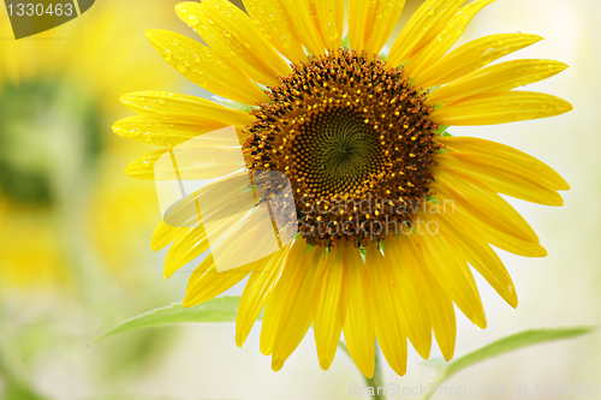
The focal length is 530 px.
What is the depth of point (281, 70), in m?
0.209
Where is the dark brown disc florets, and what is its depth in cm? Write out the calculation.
Location: (347, 147)
Edges: (307, 63), (388, 231)
Span in pixels = sqrt((388 - 307)^2 + (231 - 63)^2) = 187 px
Real span: about 7.3 cm
Depth = focal length * real span / span in pixels = 530 * 7.3 / 187 = 20.7 cm
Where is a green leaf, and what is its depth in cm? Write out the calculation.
Location: (180, 316)
Edges: (90, 344), (260, 316)
Span in pixels = sqrt((260 - 90)^2 + (344 - 316)^2) = 172 px
Real span: about 7.1 cm
Depth = focal length * real span / span in pixels = 530 * 7.1 / 172 = 21.9 cm
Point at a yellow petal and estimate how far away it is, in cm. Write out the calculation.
Location: (500, 108)
Edges: (430, 114), (571, 105)
Span in pixels = sqrt((571 - 430)^2 + (114 - 105)^2) = 141 px
Real span: about 5.0 cm
Depth = focal length * real span / span in pixels = 530 * 5.0 / 141 = 18.8 cm
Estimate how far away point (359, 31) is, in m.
0.197
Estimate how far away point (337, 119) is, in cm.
20.6
